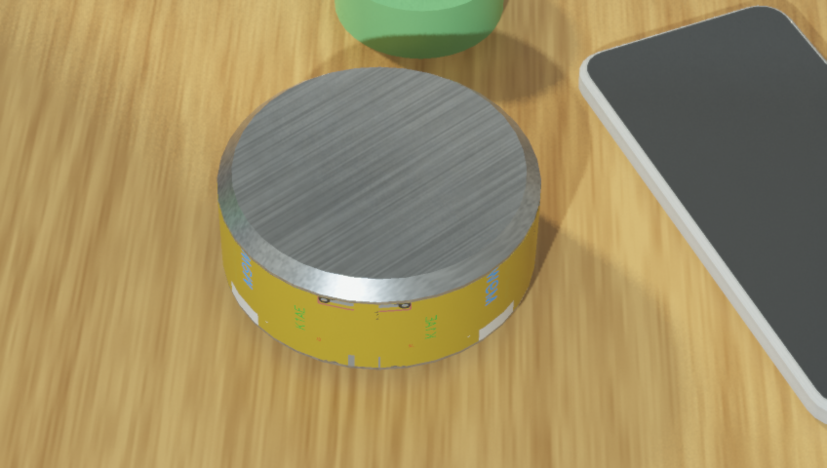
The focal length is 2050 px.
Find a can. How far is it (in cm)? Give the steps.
Location: (378, 217)
Edges: (219, 218), (538, 218)
Apparent size = 538 − 219 = 319 px
Actual size ≈ 8.2 cm
Distance from the camera = focal length × actual size / apparent size = 2050 × 8.2 / 319 = 52.7 cm
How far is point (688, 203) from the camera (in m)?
0.56
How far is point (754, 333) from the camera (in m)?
0.54
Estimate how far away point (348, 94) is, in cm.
55.2
